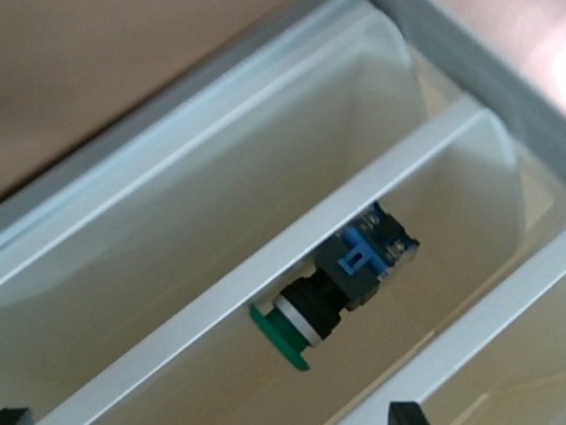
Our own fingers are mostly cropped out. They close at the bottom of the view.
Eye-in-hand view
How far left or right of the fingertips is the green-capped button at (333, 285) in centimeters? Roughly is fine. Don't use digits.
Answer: right: five centimetres
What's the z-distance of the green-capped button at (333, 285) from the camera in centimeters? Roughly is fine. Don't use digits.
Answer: twenty-six centimetres
